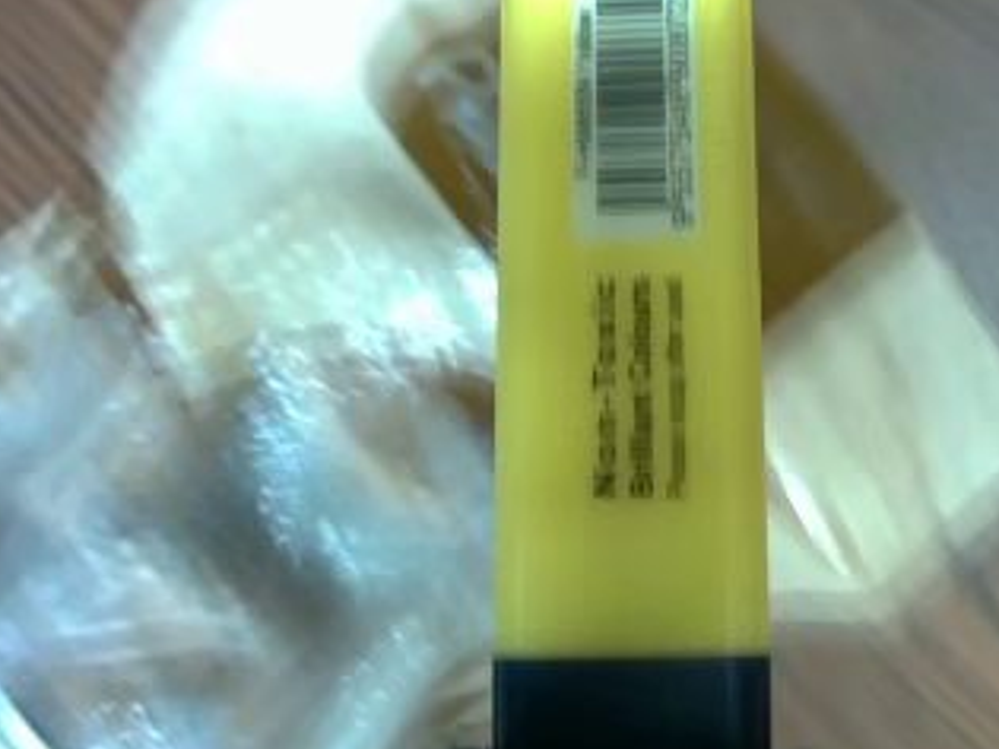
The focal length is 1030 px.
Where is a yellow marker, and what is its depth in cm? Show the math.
Position in the image: (629, 153)
Endpoints: (502, 271), (756, 271)
Span in the image = 756 − 502 = 254 px
Real span ≈ 2.3 cm
Distance from the camera = focal length × real span / span in the image = 1030 × 2.3 / 254 = 9.3 cm
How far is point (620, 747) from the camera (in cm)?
8.3
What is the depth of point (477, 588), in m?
0.184
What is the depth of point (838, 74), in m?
0.177
